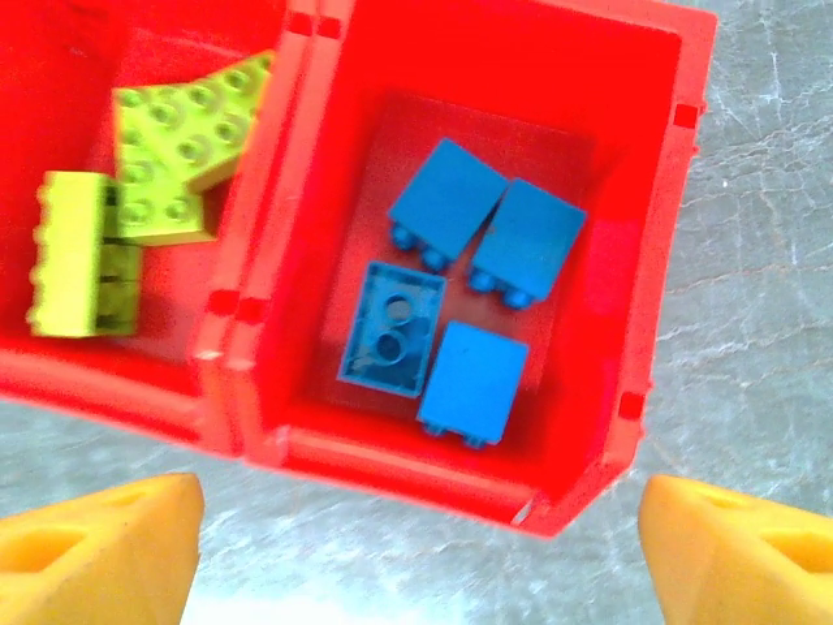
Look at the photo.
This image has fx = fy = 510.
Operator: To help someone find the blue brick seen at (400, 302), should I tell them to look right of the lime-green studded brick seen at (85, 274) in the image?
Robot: yes
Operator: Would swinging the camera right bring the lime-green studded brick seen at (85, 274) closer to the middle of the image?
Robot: no
